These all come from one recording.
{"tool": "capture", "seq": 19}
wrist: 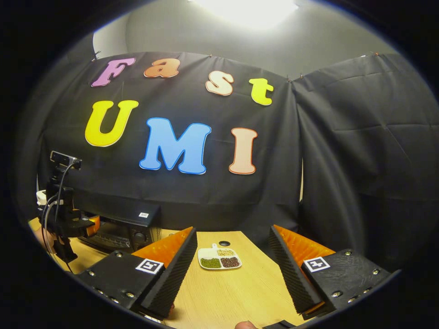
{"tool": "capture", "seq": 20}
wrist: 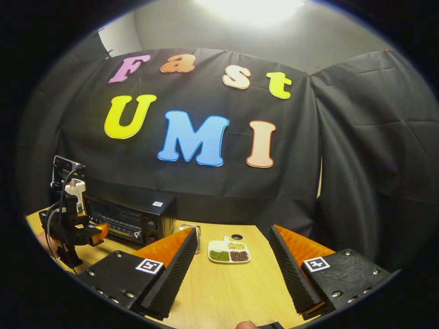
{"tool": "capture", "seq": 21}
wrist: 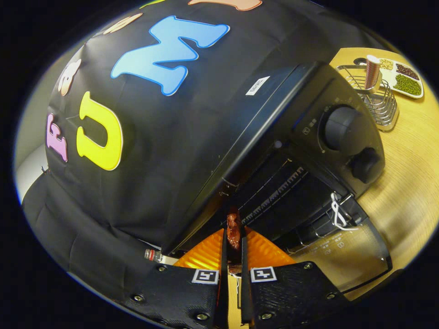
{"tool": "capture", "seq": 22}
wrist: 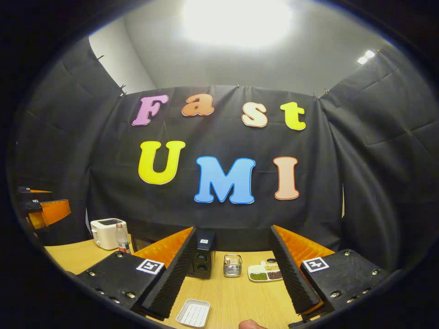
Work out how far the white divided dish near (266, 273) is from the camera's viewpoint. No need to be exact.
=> 43 centimetres.
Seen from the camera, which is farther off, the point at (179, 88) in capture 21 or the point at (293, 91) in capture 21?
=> Probably the point at (179, 88) in capture 21.
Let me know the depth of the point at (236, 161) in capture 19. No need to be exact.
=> The point at (236, 161) in capture 19 sits about 78 centimetres away.
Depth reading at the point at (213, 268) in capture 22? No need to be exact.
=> Estimated at 52 centimetres.
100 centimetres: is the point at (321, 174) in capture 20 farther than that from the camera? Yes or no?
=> no
